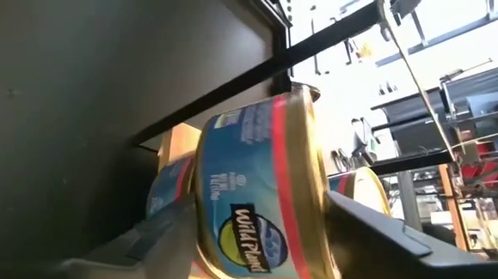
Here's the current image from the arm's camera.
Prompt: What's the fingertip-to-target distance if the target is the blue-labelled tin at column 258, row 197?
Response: ~1.3 cm

